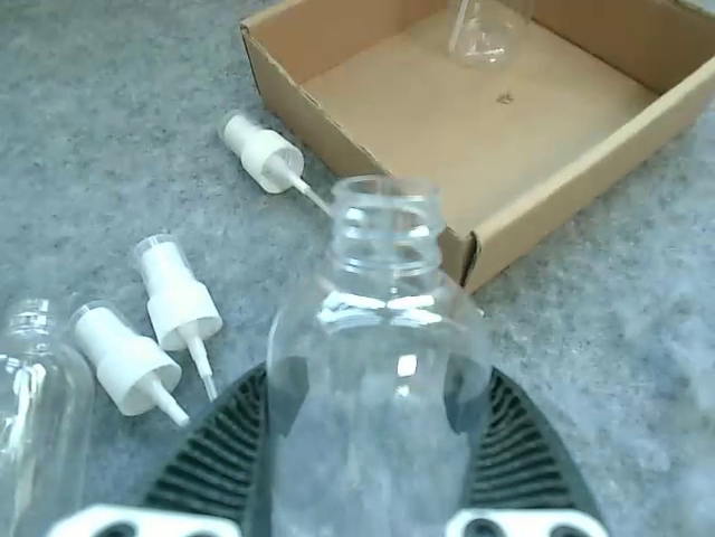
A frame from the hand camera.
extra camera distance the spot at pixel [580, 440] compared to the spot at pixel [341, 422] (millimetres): 68
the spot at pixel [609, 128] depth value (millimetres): 234
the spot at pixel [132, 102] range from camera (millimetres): 265
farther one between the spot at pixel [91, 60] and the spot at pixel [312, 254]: spot at pixel [91, 60]
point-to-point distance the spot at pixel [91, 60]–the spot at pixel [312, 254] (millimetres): 190
